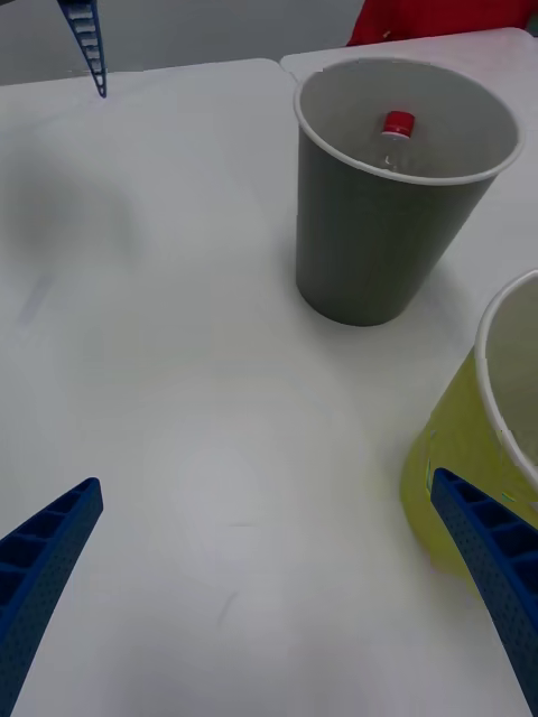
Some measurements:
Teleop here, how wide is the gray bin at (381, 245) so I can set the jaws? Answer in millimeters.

176mm

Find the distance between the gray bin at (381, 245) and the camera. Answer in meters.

0.414m

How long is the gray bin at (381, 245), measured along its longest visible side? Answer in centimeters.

25.4cm

